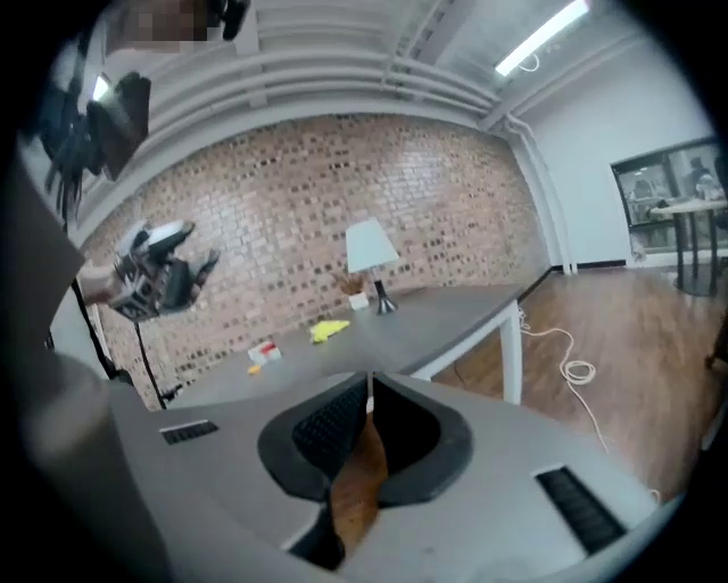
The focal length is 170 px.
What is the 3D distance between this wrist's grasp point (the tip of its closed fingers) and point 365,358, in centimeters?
28.6

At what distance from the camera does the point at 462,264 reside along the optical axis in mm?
1420

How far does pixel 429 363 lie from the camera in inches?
12.11

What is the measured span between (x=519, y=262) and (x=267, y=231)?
2632 millimetres

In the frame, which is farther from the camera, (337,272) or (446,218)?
(446,218)

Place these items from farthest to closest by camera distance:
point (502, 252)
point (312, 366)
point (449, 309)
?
point (502, 252) > point (449, 309) > point (312, 366)

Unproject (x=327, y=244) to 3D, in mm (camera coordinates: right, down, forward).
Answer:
(-258, -302, 1131)

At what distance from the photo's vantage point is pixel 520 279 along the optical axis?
5.521ft

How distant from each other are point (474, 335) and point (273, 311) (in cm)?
110.3

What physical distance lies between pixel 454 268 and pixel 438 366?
4.225 feet

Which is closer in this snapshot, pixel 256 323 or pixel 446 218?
pixel 256 323

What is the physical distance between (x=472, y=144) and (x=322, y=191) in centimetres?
200.9

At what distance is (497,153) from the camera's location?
1.667m

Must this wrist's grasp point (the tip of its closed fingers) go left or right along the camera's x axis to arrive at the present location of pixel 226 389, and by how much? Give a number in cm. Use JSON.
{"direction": "left", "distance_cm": 39.2}

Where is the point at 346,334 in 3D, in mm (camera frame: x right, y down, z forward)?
(-66, 161, 591)

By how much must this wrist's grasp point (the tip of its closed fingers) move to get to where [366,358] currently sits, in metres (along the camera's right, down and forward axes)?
(0.011, 0.104, 0.265)

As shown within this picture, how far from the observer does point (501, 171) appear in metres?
1.654

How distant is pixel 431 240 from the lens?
133.5 centimetres

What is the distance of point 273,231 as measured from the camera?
104.0cm

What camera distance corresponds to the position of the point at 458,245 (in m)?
1.413

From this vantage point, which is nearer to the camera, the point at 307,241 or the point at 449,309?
the point at 449,309

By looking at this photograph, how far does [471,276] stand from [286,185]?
1724 millimetres

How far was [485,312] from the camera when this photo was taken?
36.3 cm

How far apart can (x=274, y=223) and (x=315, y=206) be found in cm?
30.5

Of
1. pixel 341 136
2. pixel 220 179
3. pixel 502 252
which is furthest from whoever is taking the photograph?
pixel 502 252

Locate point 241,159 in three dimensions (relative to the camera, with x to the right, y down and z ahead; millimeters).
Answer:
(-939, -980, 952)

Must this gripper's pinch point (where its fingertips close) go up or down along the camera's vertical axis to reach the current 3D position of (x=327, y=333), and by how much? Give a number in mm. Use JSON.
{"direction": "down", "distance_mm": 119}
